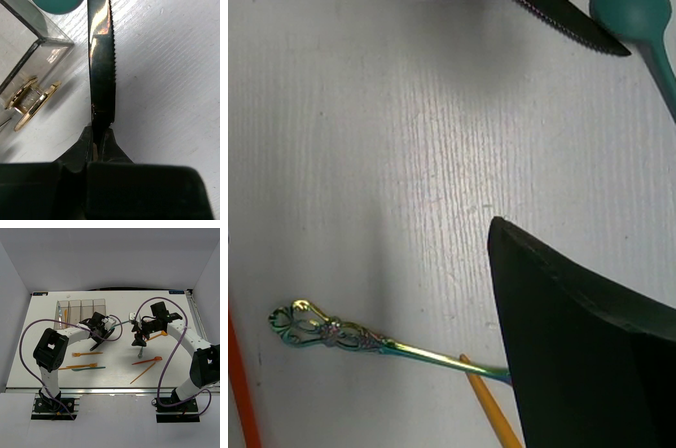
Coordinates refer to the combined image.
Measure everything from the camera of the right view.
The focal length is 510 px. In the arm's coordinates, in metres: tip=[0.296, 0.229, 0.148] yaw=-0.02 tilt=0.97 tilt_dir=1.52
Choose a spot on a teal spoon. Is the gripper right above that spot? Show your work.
Teal spoon: at (662, 78)
Where the gripper would land: (355, 226)
Error right in the image ≈ 0.176 m
Error up in the image ≈ 0.087 m
Image right, in the arm's axes = (cos(yaw), sin(yaw)) = (cos(-0.02), sin(-0.02)) = (1.000, -0.020)
Image up, in the arm's axes = (-sin(yaw), cos(yaw)) = (0.020, 1.000)
Move = error right × image right + error up × image up = 0.176 × (1.000, -0.020) + 0.087 × (0.020, 1.000) = (0.178, 0.083) m
Target = tip + move = (0.296, 0.229) + (0.178, 0.083) = (0.474, 0.312) m
Distance to move = √(0.178² + 0.083²) = 0.196 m
Lined up (within 0.02 m)? 0.196 ≥ 0.02, so no
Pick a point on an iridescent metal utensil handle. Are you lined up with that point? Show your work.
Iridescent metal utensil handle: at (351, 337)
Where the gripper would land: (355, 226)
Error right in the image ≈ -0.001 m
Error up in the image ≈ -0.061 m
Image right, in the arm's axes = (cos(yaw), sin(yaw)) = (cos(-0.02), sin(-0.02)) = (1.000, -0.020)
Image up, in the arm's axes = (-sin(yaw), cos(yaw)) = (0.020, 1.000)
Move = error right × image right + error up × image up = -0.001 × (1.000, -0.020) + (-0.061) × (0.020, 1.000) = (-0.002, -0.061) m
Target = tip + move = (0.296, 0.229) + (-0.002, -0.061) = (0.294, 0.168) m
Distance to move = √((-0.002)² + (-0.061)²) = 0.061 m
Lined up (within 0.02 m)? 0.061 ≥ 0.02, so no
